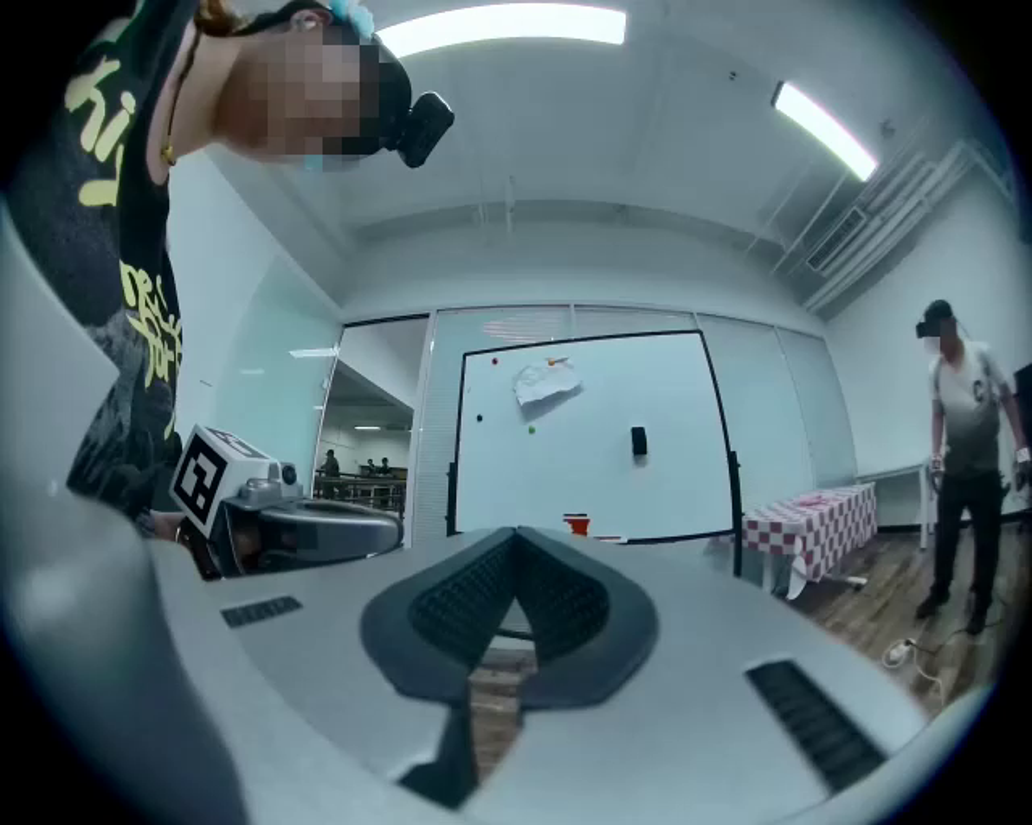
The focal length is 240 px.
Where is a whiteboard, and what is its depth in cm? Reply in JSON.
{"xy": [518, 477], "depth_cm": 96.7}
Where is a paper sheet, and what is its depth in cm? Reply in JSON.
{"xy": [550, 376], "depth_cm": 109.1}
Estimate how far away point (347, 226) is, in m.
1.86
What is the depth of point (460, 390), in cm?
119.5
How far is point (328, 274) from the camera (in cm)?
197.3
